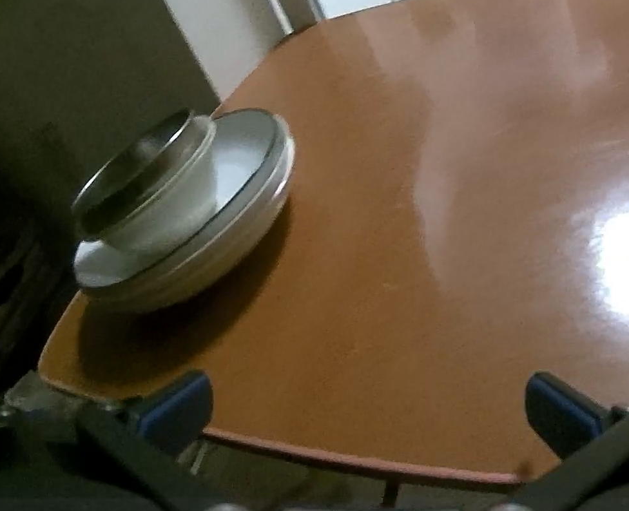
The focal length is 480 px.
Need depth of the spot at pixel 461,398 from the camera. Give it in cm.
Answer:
~15.6 cm
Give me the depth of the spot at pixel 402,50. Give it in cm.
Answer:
~40.7 cm
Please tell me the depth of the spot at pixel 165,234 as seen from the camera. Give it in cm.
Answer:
~24.3 cm
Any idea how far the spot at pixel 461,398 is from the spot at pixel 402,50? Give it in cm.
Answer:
~34.6 cm
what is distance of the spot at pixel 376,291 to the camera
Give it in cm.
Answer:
~20.9 cm
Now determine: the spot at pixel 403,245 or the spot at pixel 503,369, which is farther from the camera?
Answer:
The spot at pixel 403,245
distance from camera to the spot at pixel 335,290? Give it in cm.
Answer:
~22.0 cm
